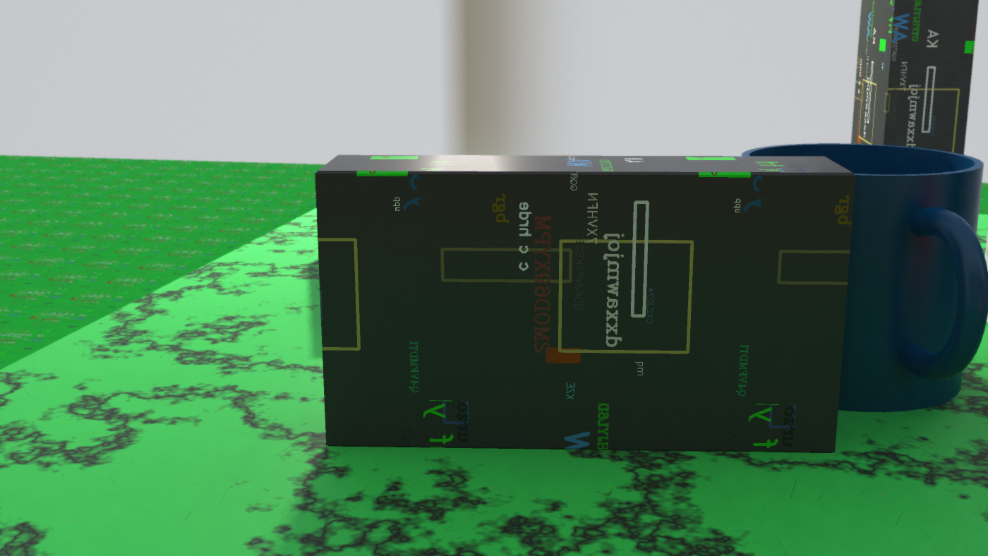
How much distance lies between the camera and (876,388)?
41.9cm

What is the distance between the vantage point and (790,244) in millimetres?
366

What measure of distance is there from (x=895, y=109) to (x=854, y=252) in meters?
0.220

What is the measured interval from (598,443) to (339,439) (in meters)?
0.088

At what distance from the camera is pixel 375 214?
14.56 inches

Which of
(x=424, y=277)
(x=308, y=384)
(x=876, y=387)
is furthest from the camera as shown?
(x=308, y=384)

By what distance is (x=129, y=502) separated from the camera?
348mm

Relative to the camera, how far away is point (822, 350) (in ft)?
1.229

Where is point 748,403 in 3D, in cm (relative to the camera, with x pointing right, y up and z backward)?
(8.5, -4.2, -38.0)

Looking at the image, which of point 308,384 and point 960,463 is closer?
point 960,463

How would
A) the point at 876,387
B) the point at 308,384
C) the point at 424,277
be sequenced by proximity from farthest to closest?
the point at 308,384, the point at 876,387, the point at 424,277

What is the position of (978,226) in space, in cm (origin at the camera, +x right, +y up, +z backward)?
(32.2, 3.4, -75.6)

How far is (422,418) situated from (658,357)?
0.269 ft

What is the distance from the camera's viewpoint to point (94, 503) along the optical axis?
34.8 cm

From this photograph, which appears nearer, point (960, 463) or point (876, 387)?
point (960, 463)

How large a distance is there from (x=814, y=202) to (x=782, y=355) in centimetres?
5.2

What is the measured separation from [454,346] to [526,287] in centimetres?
3.1

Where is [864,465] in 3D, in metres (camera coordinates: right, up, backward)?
(0.122, -0.062, -0.374)

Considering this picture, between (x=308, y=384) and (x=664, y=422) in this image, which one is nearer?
(x=664, y=422)

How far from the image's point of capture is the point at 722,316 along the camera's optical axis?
373 millimetres

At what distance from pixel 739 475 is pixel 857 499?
3.7 cm

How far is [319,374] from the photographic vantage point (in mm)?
465

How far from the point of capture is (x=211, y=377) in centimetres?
46.1
